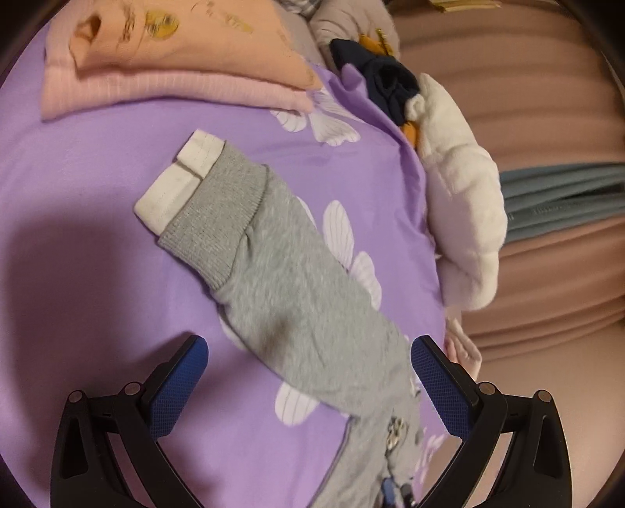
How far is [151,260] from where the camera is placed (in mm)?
95

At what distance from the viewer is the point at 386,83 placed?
378 millimetres

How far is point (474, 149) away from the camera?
1.256 ft

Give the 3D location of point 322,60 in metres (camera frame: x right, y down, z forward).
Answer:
(0.022, -0.435, 0.365)

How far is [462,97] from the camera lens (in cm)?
80.1

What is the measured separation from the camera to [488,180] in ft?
1.236

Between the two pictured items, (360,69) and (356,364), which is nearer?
(356,364)

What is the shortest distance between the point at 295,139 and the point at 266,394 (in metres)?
0.226

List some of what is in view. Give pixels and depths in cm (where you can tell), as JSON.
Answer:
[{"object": "purple flowered bedspread", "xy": [98, 242]}, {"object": "white inner cuff", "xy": [176, 184], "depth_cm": 10.6}, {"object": "white plush pillow", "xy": [461, 195], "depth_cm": 39.3}]

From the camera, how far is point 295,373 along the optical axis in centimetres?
16.0

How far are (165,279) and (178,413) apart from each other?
0.200ft

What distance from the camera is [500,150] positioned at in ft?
2.751

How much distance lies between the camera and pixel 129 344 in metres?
0.078

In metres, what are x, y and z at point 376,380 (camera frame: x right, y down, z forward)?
(0.083, 0.142, 0.275)

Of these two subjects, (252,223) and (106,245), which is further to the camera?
(252,223)

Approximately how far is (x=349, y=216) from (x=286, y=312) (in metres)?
0.182

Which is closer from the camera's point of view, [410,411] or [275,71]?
[275,71]

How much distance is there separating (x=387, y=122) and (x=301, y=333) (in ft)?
1.260
